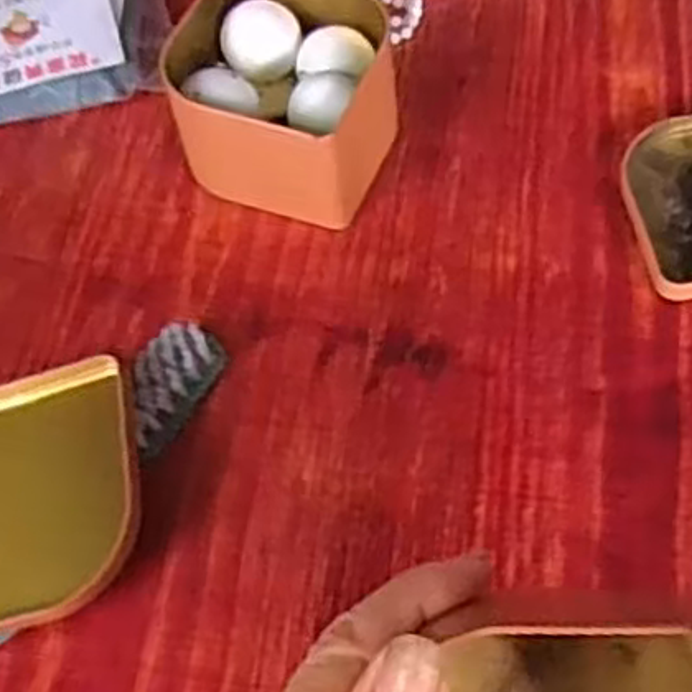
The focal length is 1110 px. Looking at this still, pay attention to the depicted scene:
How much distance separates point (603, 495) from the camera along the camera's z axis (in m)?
0.43

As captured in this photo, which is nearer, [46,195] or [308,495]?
[308,495]

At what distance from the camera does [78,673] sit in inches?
16.59

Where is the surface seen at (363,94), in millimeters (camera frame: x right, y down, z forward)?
(8, -113, 493)

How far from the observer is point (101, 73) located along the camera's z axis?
0.56 m

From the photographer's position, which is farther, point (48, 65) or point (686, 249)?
point (48, 65)

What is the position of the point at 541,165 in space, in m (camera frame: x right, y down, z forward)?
(0.095, -0.088, 0.529)

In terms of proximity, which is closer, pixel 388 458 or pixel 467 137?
pixel 388 458

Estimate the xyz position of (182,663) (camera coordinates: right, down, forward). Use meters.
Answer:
(-0.060, 0.116, 0.418)

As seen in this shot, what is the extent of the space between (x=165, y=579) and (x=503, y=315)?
17.9cm

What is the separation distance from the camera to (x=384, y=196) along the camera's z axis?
1.730ft

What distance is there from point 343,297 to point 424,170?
0.269 ft

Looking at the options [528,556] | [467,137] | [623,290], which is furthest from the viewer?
[467,137]

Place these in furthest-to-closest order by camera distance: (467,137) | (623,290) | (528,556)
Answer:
1. (467,137)
2. (623,290)
3. (528,556)

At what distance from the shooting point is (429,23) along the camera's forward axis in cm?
59.0

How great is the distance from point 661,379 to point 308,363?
151 mm

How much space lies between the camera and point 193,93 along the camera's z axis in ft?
1.67

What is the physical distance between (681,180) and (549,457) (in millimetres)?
159

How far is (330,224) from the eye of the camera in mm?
514

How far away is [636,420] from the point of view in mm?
450

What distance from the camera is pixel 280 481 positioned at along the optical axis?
0.45m

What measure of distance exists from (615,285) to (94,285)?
237 mm

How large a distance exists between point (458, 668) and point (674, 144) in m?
0.32
